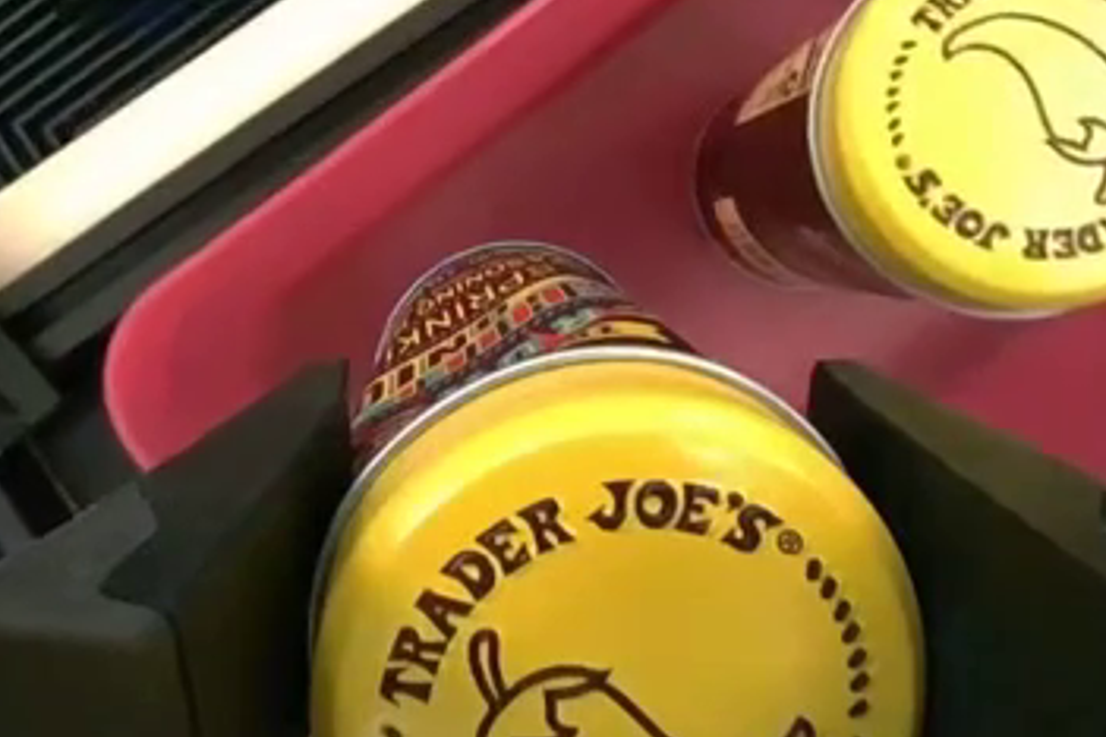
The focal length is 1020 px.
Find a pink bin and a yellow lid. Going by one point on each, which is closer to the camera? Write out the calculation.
Pink bin: pixel (534, 149), depth: about 23.6 cm
Yellow lid: pixel (619, 609), depth: about 7.3 cm
Comparison: 7.3 < 23.6
Closer: yellow lid
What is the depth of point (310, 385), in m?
0.097
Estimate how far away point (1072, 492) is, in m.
0.073
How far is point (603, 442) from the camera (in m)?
0.073
